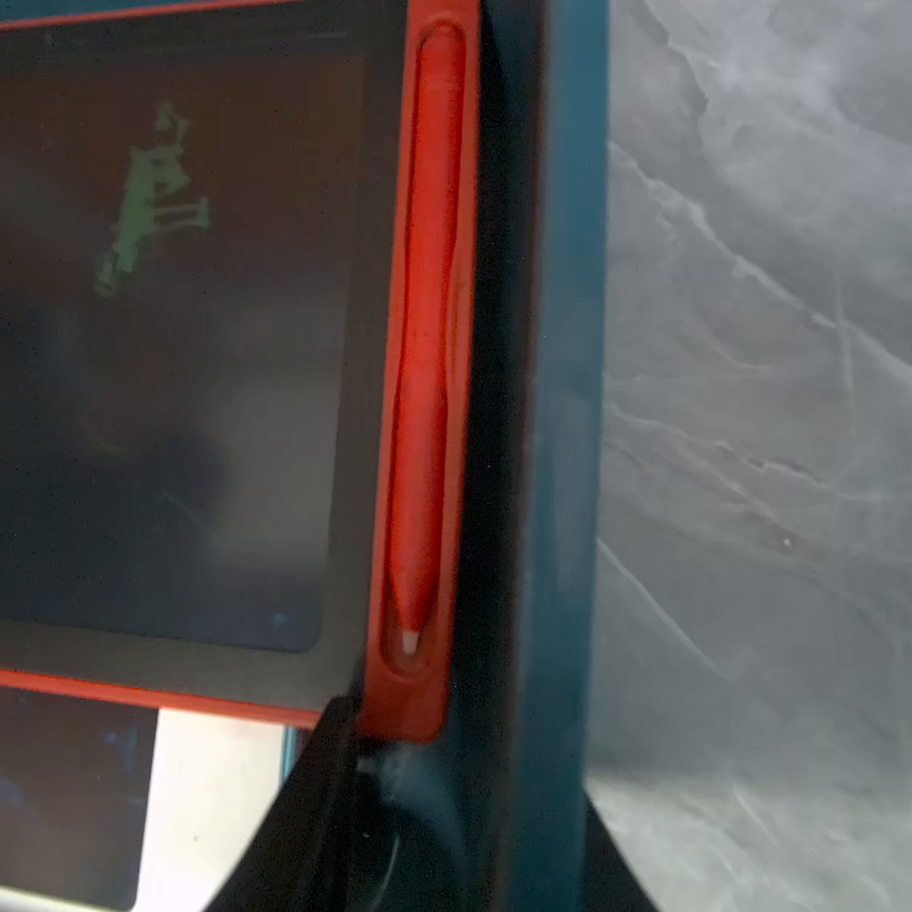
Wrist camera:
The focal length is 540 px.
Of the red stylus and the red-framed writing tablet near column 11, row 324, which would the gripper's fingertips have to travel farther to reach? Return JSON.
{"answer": "red-framed writing tablet"}

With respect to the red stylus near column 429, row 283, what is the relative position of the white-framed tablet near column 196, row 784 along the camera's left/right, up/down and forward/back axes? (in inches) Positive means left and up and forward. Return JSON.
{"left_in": 1.7, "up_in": -3.5, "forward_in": 0.0}

